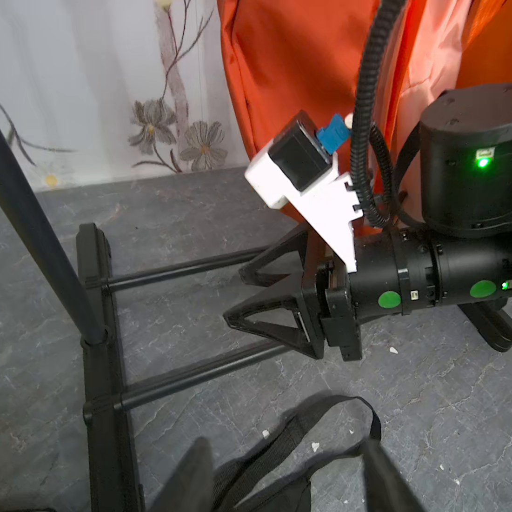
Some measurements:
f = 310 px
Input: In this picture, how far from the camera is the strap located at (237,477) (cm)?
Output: 32.5 centimetres
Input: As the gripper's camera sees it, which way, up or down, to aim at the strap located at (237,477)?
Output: down
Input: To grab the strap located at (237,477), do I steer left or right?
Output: left
